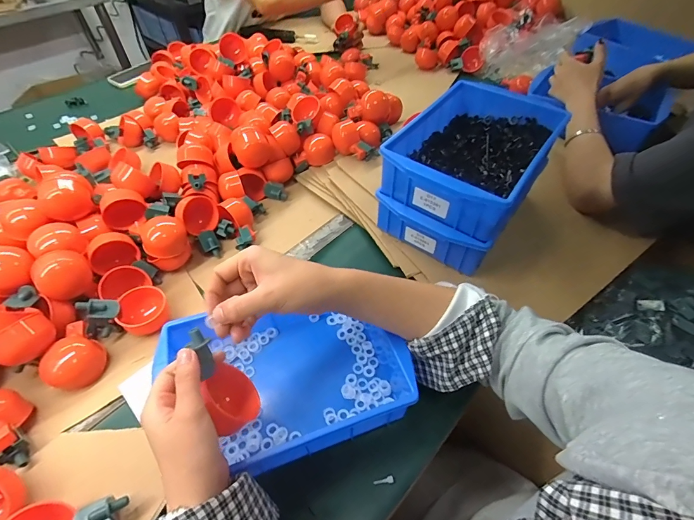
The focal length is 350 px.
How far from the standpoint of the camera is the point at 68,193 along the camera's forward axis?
51.3 cm

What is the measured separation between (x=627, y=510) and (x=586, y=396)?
0.266 feet

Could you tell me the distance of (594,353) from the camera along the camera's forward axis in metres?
0.286

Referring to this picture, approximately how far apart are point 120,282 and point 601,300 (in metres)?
0.699

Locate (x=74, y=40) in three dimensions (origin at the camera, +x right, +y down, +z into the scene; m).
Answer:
(-1.550, -1.247, 2.014)

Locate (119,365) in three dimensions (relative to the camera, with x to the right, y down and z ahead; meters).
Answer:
(-0.295, 0.137, 0.460)

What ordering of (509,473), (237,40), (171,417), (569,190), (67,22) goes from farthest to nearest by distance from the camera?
(67,22), (237,40), (569,190), (509,473), (171,417)

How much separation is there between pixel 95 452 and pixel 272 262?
30.6 centimetres

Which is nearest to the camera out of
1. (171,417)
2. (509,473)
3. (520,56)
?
(171,417)

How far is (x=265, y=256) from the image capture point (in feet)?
1.026

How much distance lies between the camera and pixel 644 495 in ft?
0.626

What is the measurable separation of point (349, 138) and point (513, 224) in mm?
338

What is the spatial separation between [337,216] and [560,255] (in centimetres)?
38.2

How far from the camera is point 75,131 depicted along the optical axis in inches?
30.90

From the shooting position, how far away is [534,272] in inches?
24.31

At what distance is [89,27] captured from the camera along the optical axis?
2072mm

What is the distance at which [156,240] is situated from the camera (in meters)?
0.516

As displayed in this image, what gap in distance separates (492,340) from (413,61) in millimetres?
1004

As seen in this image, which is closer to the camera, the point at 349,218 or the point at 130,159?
the point at 349,218

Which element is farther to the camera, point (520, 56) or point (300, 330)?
point (520, 56)

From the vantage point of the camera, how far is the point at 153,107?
86.0 centimetres

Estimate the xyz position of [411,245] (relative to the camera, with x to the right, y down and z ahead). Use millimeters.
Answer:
(99, -22, 546)

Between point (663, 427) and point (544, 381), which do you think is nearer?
point (663, 427)
